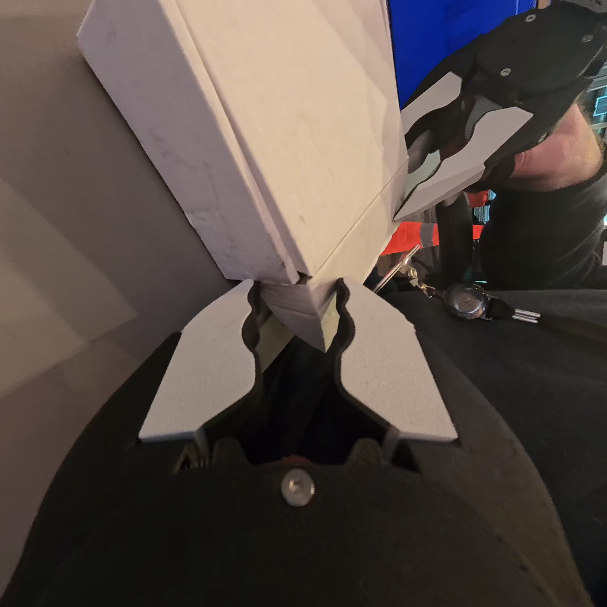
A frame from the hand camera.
I'd like to know which is nearer the camera: point <562, 441> or point <590, 156>. point <562, 441>
Please report the distance between the lens and point <383, 349>. (in millimetres) Just the number. 85
What's the camera depth reading for point <324, 393> (millimetres)? Just the number. 209
Give me the depth of point <185, 119>. (in millimetres) Just the number. 87
What depth would a depth sensor at the camera report for point <77, 336> (millimetres)? Just the number. 103
is point <78, 272> closer than 300 mm to the camera yes
